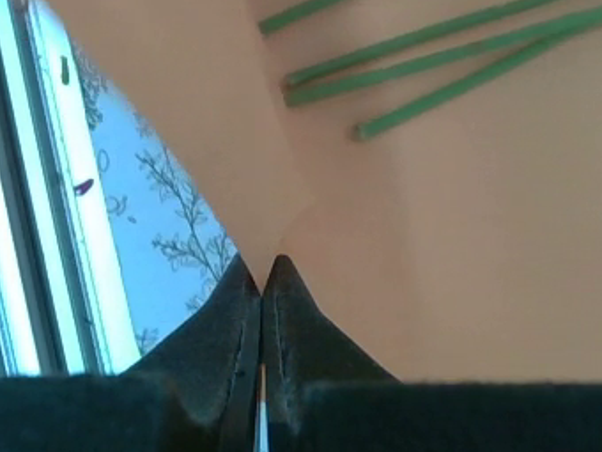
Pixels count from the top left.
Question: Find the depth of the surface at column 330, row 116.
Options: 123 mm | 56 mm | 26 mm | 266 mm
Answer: 266 mm

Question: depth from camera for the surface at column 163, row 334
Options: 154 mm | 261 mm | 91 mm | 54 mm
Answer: 261 mm

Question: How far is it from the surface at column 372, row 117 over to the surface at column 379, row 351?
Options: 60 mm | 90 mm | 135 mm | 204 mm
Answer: 90 mm

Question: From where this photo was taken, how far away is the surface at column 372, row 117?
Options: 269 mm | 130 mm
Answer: 269 mm

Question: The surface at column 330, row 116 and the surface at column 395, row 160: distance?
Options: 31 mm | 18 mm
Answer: 31 mm

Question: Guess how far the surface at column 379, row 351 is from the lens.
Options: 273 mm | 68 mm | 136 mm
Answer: 273 mm

